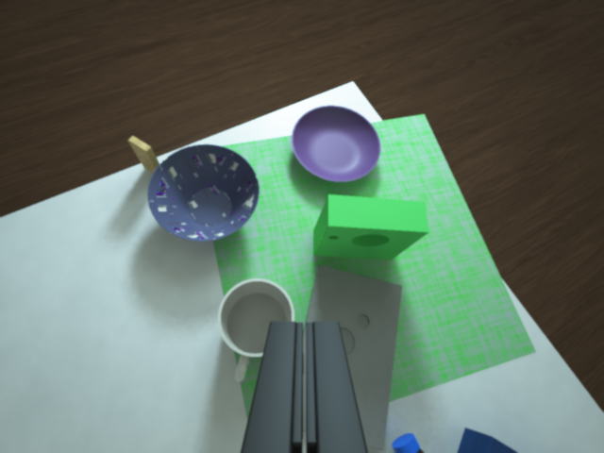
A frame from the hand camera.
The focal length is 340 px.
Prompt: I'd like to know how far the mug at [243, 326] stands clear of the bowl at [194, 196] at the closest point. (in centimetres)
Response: 7 centimeters.

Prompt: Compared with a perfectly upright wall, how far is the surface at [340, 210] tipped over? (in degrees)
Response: 90 deg.

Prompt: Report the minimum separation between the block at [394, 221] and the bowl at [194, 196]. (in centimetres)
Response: 9 centimeters.

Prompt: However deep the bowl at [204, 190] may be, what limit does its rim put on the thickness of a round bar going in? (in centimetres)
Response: 14 centimeters.

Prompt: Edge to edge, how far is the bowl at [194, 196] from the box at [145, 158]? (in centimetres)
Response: 2 centimeters.

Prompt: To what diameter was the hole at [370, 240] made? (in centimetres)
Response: 5 centimeters.

